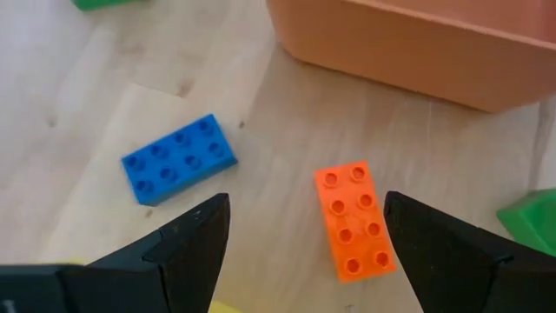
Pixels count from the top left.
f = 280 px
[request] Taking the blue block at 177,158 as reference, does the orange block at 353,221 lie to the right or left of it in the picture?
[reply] right
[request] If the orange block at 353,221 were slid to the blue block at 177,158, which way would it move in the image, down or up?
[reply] up
